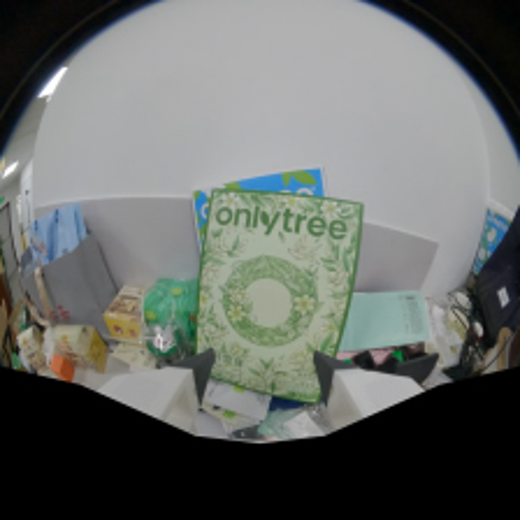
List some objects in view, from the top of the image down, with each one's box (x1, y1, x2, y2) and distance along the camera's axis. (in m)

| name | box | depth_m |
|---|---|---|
| yellow box | [104, 286, 144, 341] | 0.308 |
| clear plastic bag | [258, 404, 332, 441] | 0.219 |

